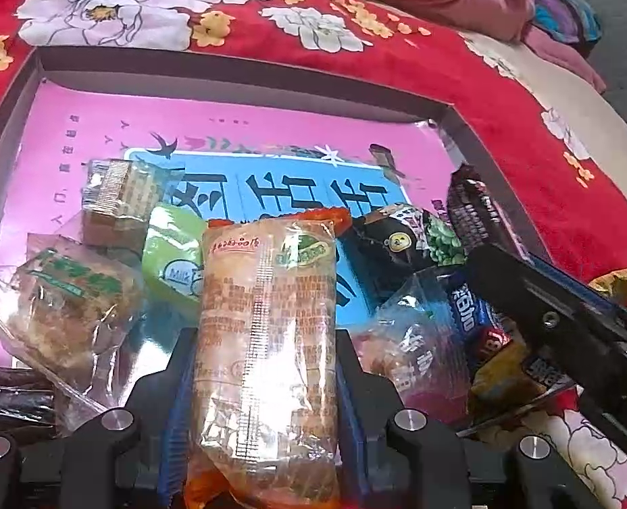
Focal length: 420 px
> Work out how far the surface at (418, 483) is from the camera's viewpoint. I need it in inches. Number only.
2.6
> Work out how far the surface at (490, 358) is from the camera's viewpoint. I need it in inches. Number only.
6.7
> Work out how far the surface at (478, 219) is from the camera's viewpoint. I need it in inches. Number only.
5.6
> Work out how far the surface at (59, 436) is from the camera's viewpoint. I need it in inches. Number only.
3.7
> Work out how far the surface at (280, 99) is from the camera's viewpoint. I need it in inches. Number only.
10.3
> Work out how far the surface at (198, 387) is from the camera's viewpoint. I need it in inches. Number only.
3.7
